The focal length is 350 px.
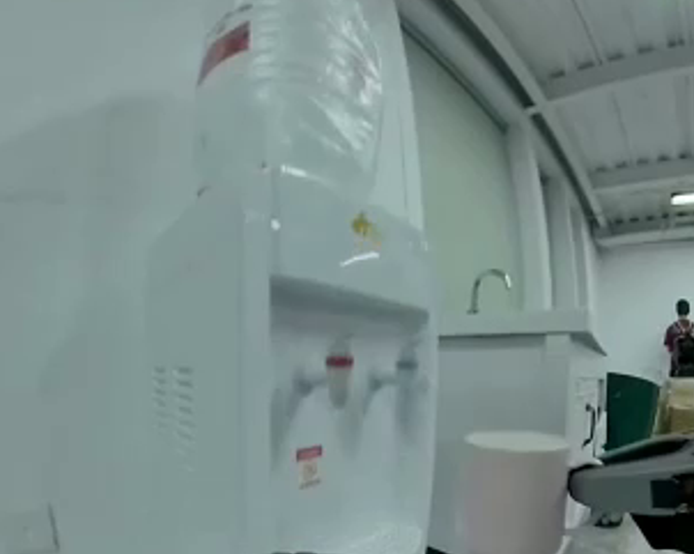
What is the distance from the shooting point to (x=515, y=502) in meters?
0.205

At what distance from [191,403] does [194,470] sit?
7.0cm

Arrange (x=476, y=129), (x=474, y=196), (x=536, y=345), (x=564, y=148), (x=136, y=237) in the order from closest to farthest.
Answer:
1. (x=136, y=237)
2. (x=536, y=345)
3. (x=474, y=196)
4. (x=476, y=129)
5. (x=564, y=148)

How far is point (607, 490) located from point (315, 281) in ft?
0.907

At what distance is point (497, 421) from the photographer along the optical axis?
2.415 ft

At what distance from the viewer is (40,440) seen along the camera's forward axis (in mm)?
370

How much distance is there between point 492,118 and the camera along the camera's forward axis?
9.115 feet

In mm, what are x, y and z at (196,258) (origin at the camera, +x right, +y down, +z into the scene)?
(-145, -23, 327)

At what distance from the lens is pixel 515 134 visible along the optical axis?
2.866 m

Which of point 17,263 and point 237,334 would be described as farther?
point 17,263

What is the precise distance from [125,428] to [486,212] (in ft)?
7.202

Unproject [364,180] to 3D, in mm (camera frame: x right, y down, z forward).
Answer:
(25, -136, 508)

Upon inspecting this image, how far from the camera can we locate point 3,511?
0.291 m

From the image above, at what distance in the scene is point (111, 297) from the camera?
1.682ft

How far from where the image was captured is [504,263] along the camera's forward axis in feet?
7.548

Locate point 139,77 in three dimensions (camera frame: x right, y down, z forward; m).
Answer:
(-0.400, -0.441, 0.639)

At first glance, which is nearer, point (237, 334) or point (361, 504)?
point (237, 334)

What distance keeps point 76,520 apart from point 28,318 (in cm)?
34.9

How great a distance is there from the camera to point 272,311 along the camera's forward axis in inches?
12.06

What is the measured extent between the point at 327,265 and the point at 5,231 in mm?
530

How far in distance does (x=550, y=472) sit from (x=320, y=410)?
21.3 cm

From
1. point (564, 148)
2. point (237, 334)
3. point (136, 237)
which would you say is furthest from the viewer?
point (564, 148)

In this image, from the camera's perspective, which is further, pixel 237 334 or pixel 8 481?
pixel 8 481
